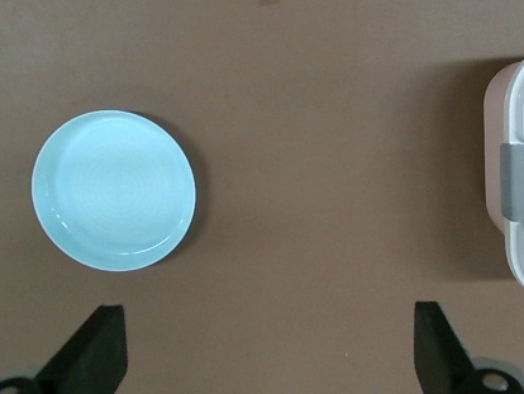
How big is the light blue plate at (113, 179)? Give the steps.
Real span ≈ 18.6 cm
Opposite edges: (32, 190), (195, 190)
Apparent span = 195 - 32 = 163 px
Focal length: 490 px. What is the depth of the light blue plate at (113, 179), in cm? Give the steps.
Depth = focal length * real span / apparent span = 490 * 18.6 / 163 = 55.9 cm
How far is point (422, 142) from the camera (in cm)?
55.3
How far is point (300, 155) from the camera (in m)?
0.558
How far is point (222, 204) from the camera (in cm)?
56.8
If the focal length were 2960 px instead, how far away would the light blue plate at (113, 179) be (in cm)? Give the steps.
Depth = focal length * real span / apparent span = 2960 * 18.6 / 163 = 337.8 cm
